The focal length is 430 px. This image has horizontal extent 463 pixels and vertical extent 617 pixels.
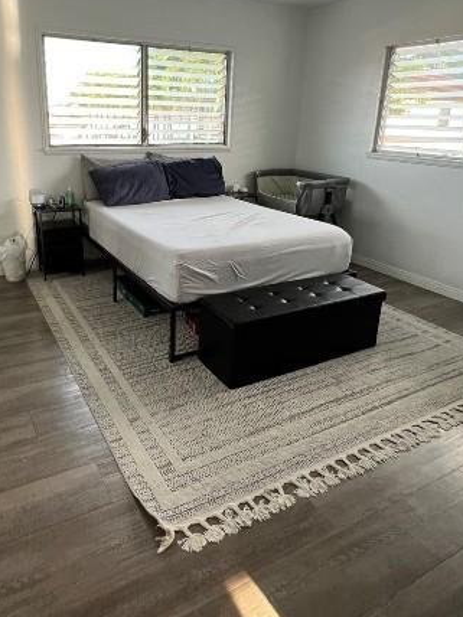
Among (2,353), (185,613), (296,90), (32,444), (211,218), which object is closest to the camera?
(185,613)

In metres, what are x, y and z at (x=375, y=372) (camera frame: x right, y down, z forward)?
(0.81, 0.34, 2.70)

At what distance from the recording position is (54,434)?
6.60 ft

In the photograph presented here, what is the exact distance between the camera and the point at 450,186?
3742 millimetres

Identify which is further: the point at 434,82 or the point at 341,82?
the point at 341,82

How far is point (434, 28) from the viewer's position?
352 cm

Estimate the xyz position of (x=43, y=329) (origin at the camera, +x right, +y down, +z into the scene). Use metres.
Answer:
(-1.30, 0.13, 2.89)

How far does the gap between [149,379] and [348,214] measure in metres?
3.10

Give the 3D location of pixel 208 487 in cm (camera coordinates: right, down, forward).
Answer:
(-11, 70, 183)

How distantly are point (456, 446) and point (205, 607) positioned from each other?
1.39 metres

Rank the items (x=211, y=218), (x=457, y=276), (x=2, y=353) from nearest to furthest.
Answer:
(x=2, y=353) → (x=211, y=218) → (x=457, y=276)

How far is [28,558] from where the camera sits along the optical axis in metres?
1.48

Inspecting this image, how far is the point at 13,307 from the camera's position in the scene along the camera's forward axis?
3.15 meters

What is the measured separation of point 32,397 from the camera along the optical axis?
223 centimetres

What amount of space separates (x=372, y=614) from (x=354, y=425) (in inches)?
34.0

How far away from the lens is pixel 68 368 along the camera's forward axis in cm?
249

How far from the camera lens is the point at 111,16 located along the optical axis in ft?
11.4

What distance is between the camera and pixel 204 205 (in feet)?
12.2

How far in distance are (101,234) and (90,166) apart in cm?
78

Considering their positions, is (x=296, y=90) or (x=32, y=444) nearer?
(x=32, y=444)

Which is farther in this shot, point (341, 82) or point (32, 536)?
point (341, 82)

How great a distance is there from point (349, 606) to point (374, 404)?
1.08 meters

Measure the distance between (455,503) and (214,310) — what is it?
51.5 inches
